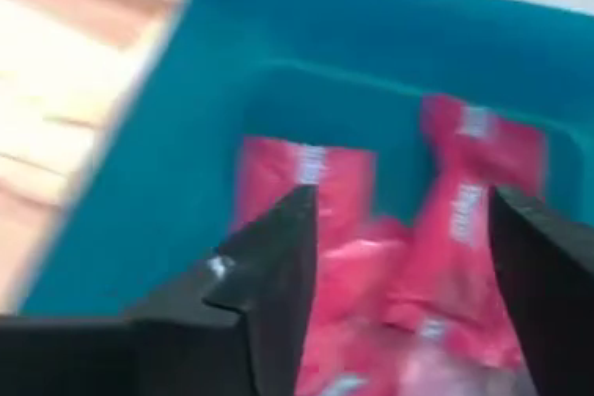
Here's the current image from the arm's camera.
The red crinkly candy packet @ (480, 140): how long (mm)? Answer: roughly 59 mm
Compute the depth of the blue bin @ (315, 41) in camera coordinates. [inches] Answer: roughly 10 in
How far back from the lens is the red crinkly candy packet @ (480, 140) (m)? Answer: roughly 0.24 m
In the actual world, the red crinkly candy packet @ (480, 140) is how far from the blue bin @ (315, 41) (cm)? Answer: roughly 9 cm
